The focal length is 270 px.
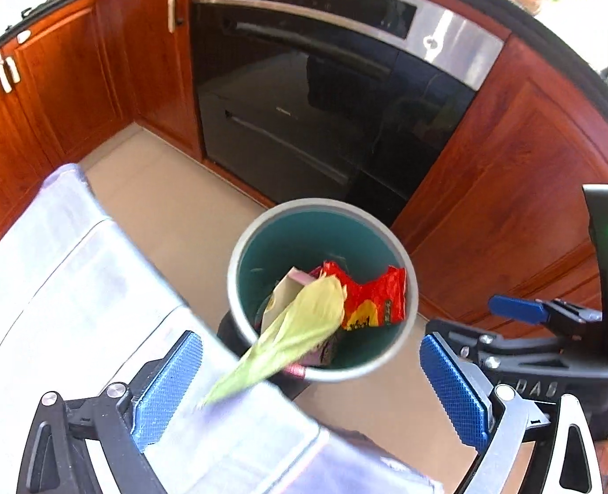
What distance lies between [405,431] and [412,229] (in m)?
0.542

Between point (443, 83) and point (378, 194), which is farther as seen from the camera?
point (378, 194)

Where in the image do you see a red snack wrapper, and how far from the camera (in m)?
[375,296], 0.360 m

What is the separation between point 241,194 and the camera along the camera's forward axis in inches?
34.46

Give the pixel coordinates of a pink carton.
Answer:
(286, 283)

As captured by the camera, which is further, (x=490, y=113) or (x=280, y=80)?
(x=280, y=80)

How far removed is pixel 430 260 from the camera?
53.3cm

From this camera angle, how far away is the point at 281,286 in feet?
1.108

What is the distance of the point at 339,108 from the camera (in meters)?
0.417

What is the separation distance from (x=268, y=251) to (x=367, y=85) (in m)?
0.294

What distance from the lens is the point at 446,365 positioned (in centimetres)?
8.2

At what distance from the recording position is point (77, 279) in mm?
211

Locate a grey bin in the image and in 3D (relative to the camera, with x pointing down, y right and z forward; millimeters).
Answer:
[317,207], at (-53, 19, 366)

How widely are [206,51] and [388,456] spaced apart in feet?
2.674

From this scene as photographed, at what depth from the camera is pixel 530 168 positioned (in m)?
0.271

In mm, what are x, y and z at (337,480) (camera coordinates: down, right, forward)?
(191, 26, 161)

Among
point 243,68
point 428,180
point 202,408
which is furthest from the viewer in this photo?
point 243,68

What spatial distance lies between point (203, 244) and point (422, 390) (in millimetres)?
772

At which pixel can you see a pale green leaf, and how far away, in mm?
[300, 322], 252 mm

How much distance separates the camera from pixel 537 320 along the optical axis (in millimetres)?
149

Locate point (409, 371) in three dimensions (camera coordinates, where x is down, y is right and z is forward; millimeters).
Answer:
(348, 297, 665)

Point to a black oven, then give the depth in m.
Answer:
(317, 106), 0.440 m

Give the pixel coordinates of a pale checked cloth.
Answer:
(74, 283)
